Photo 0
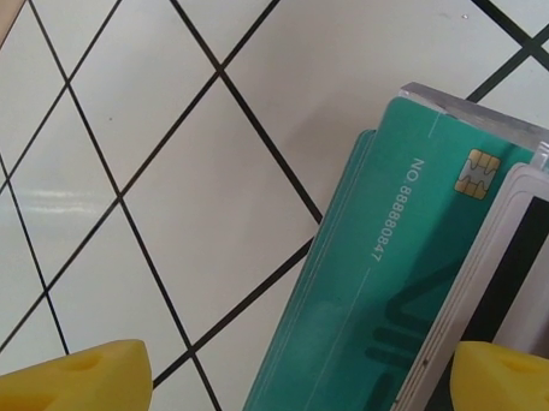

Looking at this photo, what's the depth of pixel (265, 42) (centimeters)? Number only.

22

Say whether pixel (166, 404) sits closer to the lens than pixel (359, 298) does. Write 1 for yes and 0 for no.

0

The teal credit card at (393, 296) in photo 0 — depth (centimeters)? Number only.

11

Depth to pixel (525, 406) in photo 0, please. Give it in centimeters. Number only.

7

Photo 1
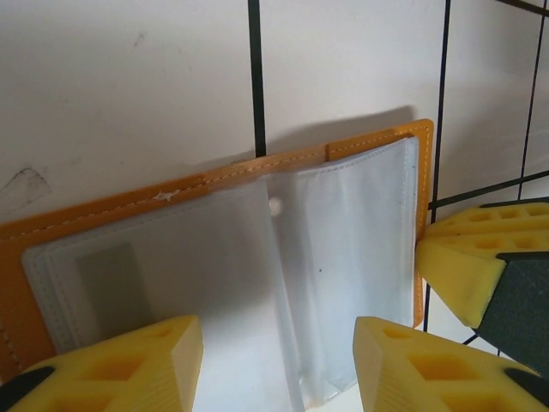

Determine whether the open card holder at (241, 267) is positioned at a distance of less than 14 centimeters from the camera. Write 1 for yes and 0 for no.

1

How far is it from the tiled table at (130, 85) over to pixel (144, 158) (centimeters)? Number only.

2

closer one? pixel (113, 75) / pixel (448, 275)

pixel (113, 75)

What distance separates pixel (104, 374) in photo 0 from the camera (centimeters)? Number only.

8

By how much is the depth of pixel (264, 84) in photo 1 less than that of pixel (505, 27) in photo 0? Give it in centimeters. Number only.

5

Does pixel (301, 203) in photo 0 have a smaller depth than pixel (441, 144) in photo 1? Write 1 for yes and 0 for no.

0

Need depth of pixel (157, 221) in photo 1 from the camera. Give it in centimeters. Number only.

9

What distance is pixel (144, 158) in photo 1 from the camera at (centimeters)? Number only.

9

